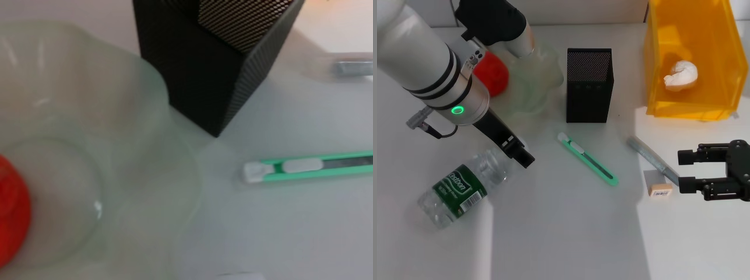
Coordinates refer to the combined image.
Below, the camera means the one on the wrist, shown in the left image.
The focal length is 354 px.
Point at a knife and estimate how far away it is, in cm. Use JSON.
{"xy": [308, 165], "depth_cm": 25.2}
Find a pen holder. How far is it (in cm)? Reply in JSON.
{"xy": [216, 52], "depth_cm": 18.5}
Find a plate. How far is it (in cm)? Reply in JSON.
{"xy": [117, 117], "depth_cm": 25.1}
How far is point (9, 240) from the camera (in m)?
0.216
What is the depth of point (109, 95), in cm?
24.7
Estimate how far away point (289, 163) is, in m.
0.252
